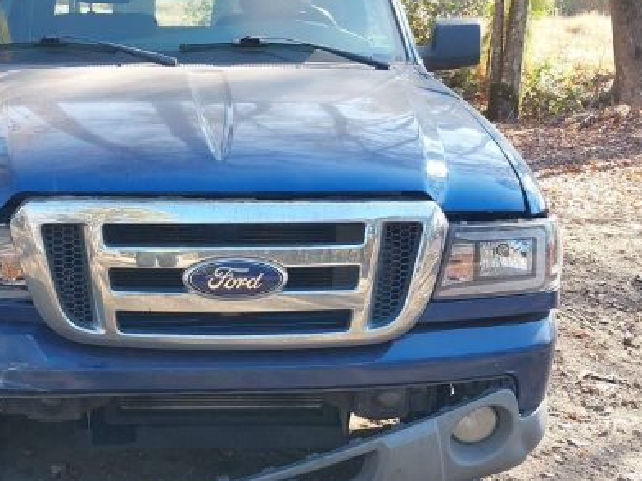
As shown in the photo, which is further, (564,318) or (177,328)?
(564,318)

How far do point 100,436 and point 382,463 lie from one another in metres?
0.84

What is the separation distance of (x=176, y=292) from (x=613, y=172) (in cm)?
811

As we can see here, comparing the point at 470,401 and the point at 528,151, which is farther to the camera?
the point at 528,151

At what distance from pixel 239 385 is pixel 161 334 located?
0.86 feet

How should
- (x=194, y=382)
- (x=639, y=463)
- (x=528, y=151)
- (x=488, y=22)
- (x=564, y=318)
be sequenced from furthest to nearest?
(x=488, y=22) > (x=528, y=151) > (x=564, y=318) > (x=639, y=463) > (x=194, y=382)

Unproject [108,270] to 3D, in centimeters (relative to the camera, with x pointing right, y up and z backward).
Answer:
(-59, -8, -273)

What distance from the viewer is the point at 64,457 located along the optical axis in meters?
3.67

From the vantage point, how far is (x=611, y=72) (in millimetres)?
16548

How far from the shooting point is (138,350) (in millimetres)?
2785

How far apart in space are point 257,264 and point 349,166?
401mm

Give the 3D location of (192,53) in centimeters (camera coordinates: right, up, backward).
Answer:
(-52, 75, -401)

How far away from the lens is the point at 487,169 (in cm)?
313

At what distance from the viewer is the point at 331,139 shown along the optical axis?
10.0ft

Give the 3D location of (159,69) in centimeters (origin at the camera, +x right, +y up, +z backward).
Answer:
(-61, 65, -375)

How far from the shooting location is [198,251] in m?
2.75

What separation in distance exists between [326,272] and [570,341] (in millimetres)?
2842

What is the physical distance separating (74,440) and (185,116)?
127cm

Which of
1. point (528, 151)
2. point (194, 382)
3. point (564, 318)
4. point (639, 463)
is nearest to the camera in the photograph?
point (194, 382)

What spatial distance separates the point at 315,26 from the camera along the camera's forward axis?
168 inches

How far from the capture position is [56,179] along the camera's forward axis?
9.07ft

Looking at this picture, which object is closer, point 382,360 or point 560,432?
point 382,360

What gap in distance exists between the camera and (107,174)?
2.77 metres
